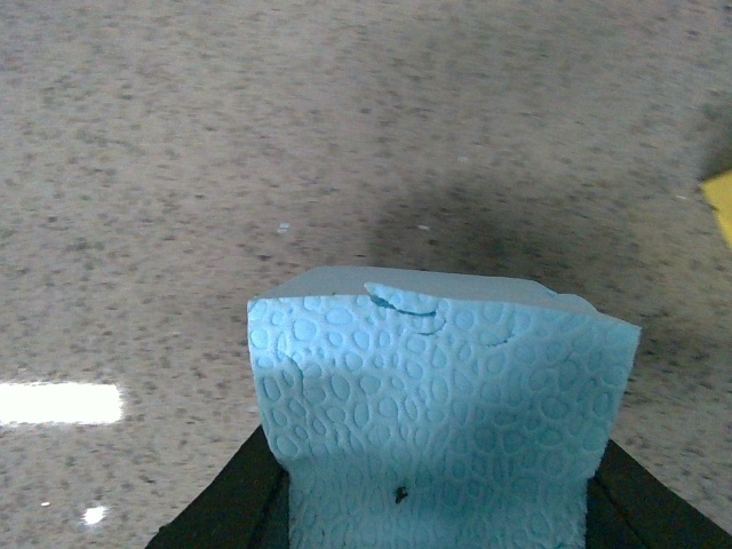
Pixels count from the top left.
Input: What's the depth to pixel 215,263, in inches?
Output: 6.6
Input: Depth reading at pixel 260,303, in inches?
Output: 2.7
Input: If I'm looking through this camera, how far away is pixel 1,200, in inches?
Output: 7.3
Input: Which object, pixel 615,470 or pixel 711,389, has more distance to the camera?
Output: pixel 711,389
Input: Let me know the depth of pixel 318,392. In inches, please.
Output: 2.7
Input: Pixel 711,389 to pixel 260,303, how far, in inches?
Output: 5.8
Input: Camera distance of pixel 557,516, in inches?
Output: 2.7
